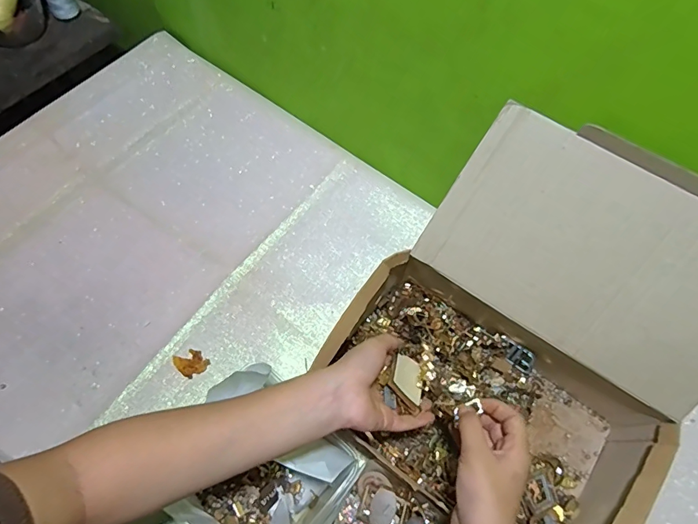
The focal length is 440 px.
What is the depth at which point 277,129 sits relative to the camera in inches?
27.82

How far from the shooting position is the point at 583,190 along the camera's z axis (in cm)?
45.6

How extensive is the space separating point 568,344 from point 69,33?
913mm

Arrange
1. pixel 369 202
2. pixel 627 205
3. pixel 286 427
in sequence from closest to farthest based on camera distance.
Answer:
pixel 286 427 < pixel 627 205 < pixel 369 202

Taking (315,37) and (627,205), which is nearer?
(627,205)

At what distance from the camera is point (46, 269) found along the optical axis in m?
0.577

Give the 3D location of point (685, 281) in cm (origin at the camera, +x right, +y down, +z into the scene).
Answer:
(31.9, 2.0, 43.5)

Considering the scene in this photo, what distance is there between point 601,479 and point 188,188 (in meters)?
0.646

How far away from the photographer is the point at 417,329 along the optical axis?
0.549 meters

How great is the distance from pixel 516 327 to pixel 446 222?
0.502 ft

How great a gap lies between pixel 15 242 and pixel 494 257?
62.5 centimetres

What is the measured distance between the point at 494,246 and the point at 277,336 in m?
0.286

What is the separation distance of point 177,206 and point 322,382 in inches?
15.66

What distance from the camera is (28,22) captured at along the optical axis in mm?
725

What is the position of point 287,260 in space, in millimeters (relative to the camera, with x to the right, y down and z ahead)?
(-87, -1, 610)

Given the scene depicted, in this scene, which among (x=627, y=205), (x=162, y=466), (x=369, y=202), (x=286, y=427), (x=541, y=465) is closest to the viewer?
(x=162, y=466)

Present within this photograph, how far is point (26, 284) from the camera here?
0.565 meters

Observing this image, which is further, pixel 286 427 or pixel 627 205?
pixel 627 205

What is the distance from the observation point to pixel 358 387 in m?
0.371

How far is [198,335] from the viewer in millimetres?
552

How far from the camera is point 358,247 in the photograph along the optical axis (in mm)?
632

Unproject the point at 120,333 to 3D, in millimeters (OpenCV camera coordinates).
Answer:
(-291, 91, 545)

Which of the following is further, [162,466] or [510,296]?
[510,296]
